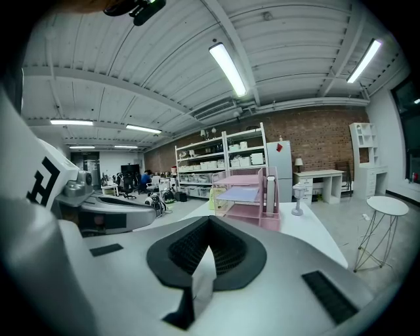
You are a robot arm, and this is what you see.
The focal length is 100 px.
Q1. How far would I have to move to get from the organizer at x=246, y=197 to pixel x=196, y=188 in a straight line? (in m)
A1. 2.837m

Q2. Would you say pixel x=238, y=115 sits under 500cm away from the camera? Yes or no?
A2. Yes.

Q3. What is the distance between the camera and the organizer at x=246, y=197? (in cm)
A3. I'd estimate 44.4cm.

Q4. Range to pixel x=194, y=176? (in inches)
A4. I'd estimate 127.9in.

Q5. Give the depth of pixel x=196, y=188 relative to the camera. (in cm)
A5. Somewhere near 316.8cm.

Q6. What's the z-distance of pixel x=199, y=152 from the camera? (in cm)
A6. I'd say 368.9cm.

